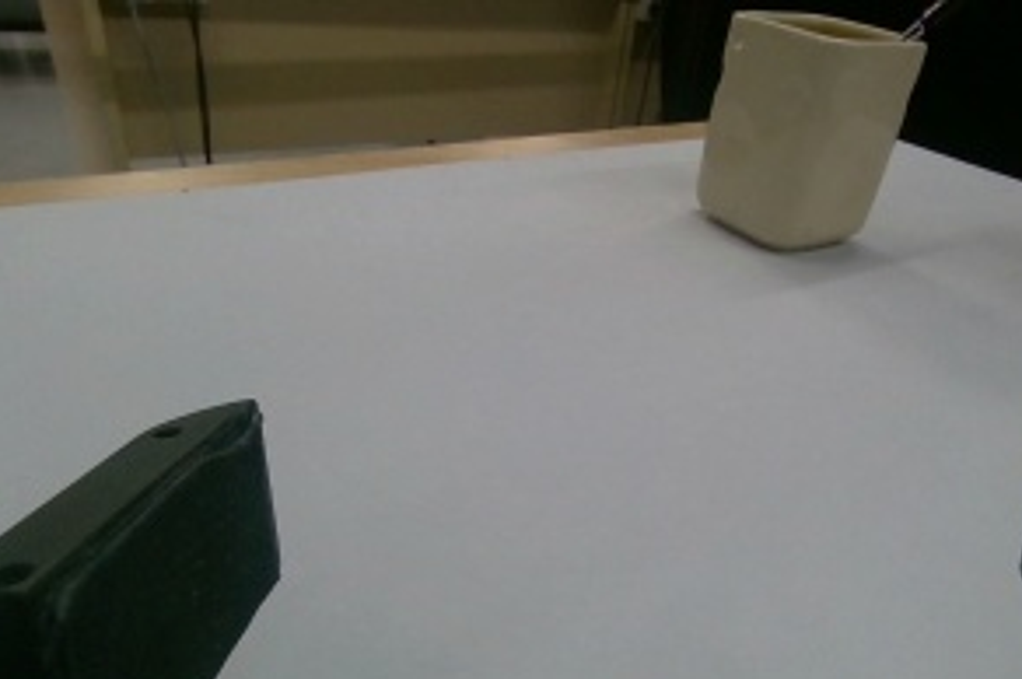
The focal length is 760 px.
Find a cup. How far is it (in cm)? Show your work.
Location: (806, 124)
Opposite edges: (712, 110), (888, 154)
Size in pixels = √((888 − 712)² + (154 − 110)²) = 181 px
Physical size ≈ 9.7 cm
Distance = focal length × physical size ÷ size in pixels = 760 × 9.7 ÷ 181 = 40.7 cm
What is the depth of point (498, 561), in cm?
20.8
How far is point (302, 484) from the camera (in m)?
0.22
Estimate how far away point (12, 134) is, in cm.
236.6
